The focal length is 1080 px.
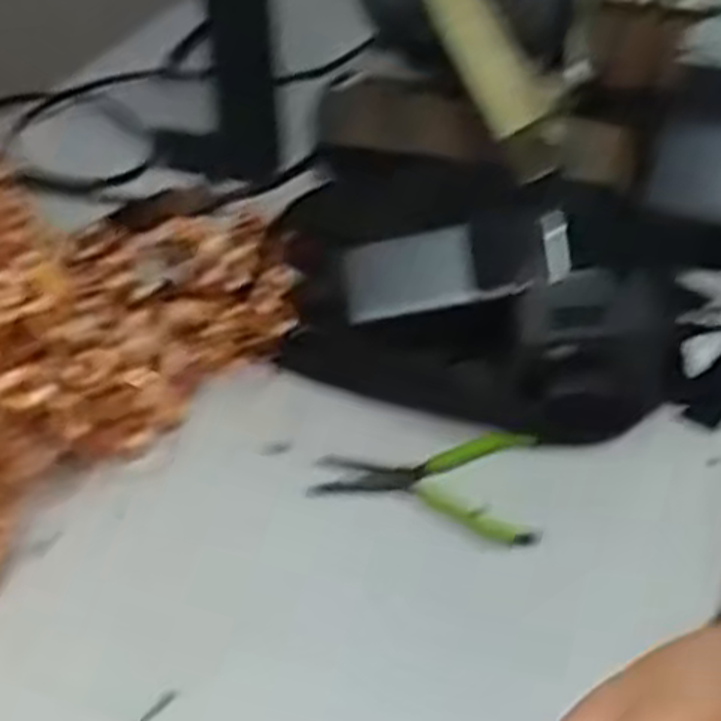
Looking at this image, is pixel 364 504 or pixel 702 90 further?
pixel 702 90

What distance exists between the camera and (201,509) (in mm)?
574

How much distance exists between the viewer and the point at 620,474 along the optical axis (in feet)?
1.893

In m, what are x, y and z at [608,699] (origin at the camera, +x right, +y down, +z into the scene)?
(0.074, 0.102, 0.318)

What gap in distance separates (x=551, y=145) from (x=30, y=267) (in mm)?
316

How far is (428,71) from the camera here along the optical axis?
2.482ft

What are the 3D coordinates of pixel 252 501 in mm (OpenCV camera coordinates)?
(-57, 74, 572)

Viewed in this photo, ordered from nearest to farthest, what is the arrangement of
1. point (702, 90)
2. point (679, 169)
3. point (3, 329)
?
point (3, 329) < point (679, 169) < point (702, 90)

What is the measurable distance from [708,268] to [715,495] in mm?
192

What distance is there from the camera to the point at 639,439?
0.584 meters

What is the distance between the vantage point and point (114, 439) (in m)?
0.588

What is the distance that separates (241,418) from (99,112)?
40.2 centimetres

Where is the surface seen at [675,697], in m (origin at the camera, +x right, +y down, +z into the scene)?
(0.094, 0.101, 0.314)

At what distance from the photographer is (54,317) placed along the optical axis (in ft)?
1.826

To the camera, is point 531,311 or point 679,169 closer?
point 531,311

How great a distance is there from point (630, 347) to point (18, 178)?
46.8 centimetres

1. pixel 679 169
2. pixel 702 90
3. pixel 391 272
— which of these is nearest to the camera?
pixel 391 272

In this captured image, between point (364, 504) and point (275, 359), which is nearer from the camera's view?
point (364, 504)

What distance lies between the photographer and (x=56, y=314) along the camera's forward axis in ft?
1.824

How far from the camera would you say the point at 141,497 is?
22.71 inches

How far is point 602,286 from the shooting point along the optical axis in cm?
58.1

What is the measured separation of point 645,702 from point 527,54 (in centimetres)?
56.0

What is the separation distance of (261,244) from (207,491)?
0.182 metres
